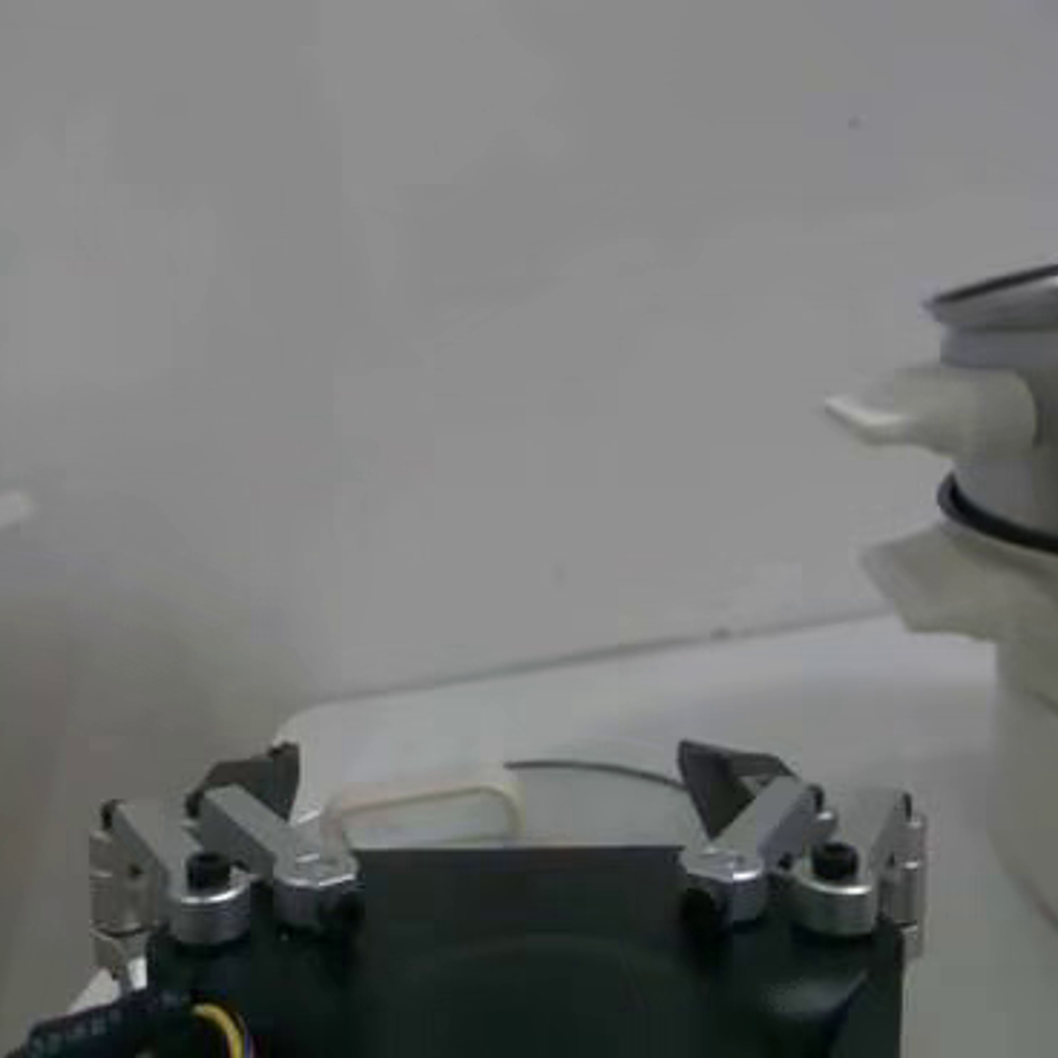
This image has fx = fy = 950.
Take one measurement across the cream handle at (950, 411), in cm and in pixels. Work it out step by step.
Physical size: about 6.6 cm
Opposite edges: (826, 411), (1036, 411)
Apparent size = 1036 - 826 = 210 px
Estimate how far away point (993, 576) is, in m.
0.281
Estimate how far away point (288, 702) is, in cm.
73.8
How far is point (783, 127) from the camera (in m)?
0.604
